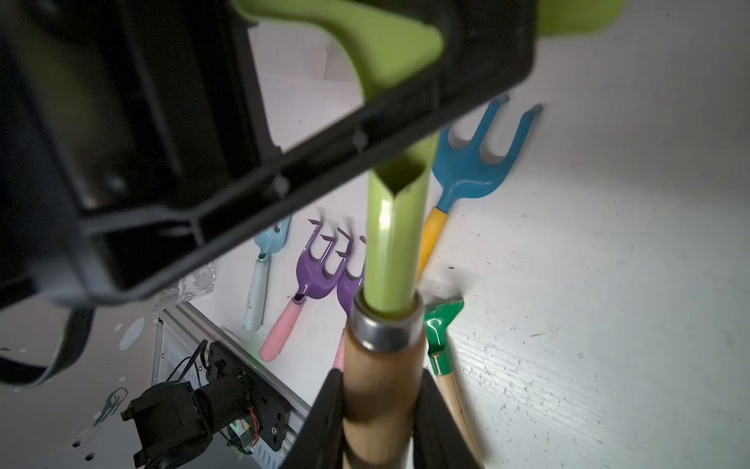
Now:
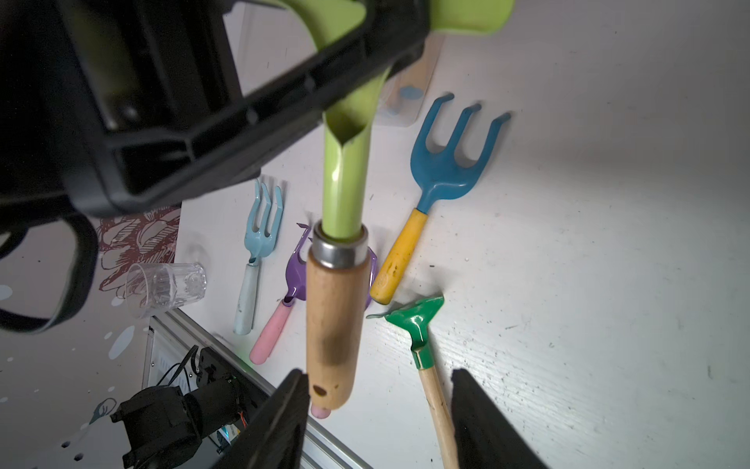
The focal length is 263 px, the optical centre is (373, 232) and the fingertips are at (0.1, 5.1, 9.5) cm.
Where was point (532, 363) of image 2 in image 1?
[559, 374]
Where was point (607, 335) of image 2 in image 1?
[644, 348]
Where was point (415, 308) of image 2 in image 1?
[432, 311]
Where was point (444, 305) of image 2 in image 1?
[464, 309]
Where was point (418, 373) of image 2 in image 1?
[436, 378]
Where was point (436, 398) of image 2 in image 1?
[454, 405]
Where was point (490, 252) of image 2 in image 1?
[515, 255]
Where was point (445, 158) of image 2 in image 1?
[469, 154]
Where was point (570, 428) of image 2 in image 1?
[599, 443]
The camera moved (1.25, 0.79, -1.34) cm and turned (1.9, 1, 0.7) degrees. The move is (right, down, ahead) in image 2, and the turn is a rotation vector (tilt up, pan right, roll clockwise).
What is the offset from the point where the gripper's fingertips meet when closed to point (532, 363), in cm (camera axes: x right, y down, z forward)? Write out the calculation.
In image 1: (559, 374)
Lens distortion: small
With the camera's turn undone = (559, 374) rotated by (-1.9, -1, -0.7) degrees = (557, 381)
Shift in x = 557 - 532 = 25 px
Pixels from centre = 557 - 373 = 184 px
Depth = (focal length · move right - pixels from centre · move ahead) / shift = (263 · 1.25 - 184 · (-1.34)) / 25 = (328.75 - (-246.56)) / 25 = 575.31 / 25 = 23.0 cm
Right of the camera ≈ 13.9 cm
Down from the camera ≈ 10.7 cm
Offset = (right, down, depth) - fingertips = (13.9, 10.7, 23.0) - (0.1, 5.1, 9.5) = (13.8, 5.6, 13.5) cm
Between the fingers? no
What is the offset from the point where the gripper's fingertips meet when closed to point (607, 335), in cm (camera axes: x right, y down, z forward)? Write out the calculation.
In image 1: (644, 348)
Lens distortion: small
With the camera's turn undone = (644, 348) rotated by (-1.9, -1, -0.7) degrees = (640, 353)
Shift in x = 640 - 607 = 33 px
Pixels from centre = 640 - 373 = 267 px
Depth = (focal length · move right - pixels from centre · move ahead) / shift = (263 · 1.25 - 267 · (-1.34)) / 33 = (328.75 - (-357.78)) / 33 = 686.53 / 33 = 20.8 cm
Right of the camera ≈ 18.5 cm
Down from the camera ≈ 7.6 cm
Offset = (right, down, depth) - fingertips = (18.5, 7.6, 20.8) - (0.1, 5.1, 9.5) = (18.4, 2.5, 11.3) cm
Between the fingers? no
